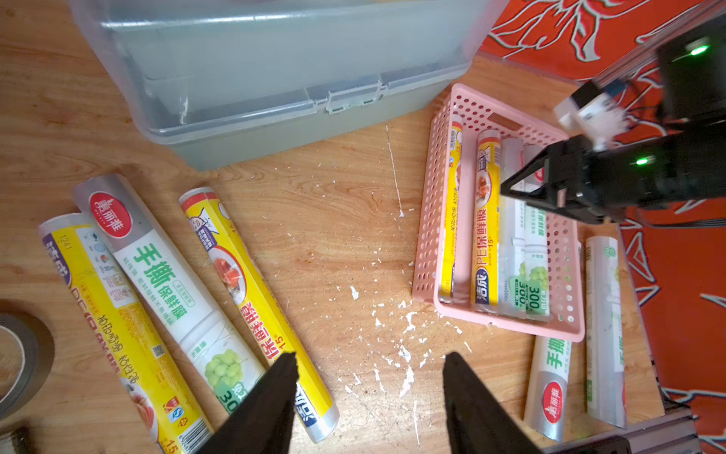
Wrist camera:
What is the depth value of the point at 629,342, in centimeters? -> 51.5 centimeters
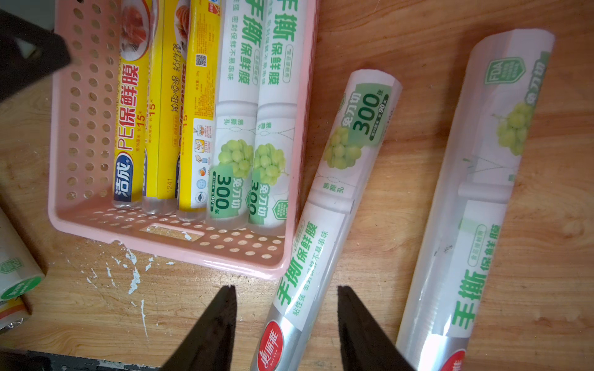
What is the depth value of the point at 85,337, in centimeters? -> 32.2 centimeters
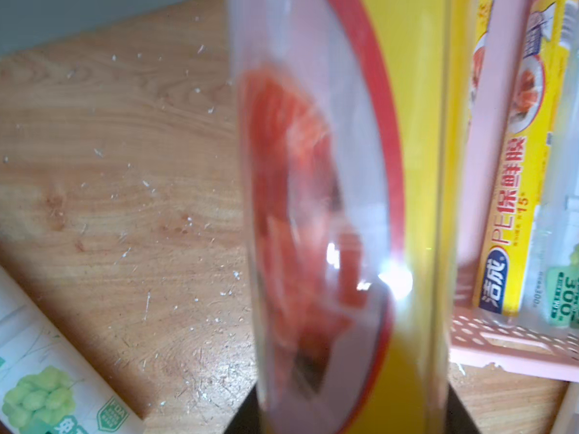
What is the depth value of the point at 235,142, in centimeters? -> 28.5 centimeters
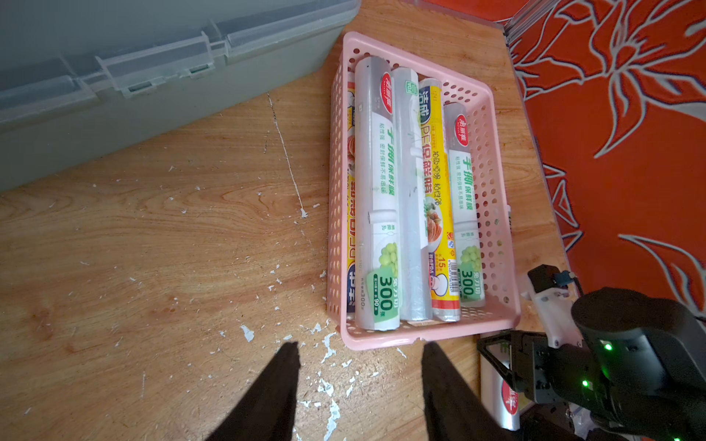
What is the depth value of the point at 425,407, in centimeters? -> 9.1 centimeters
